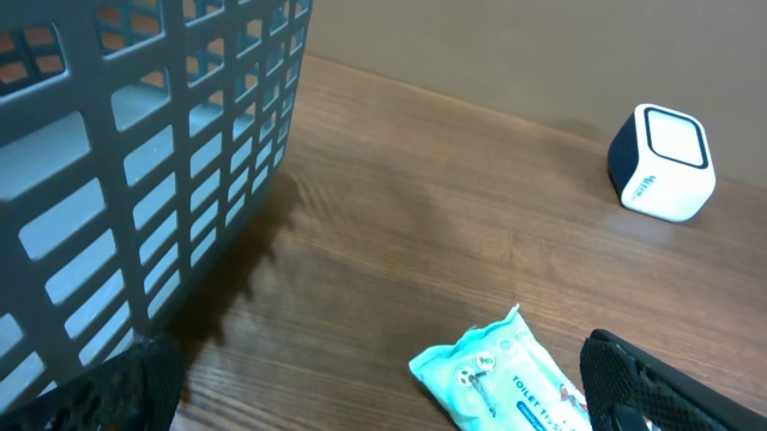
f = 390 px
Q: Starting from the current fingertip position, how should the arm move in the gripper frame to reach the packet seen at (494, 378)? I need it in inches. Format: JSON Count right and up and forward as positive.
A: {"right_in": 2.5, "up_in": -4.3, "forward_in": 3.4}
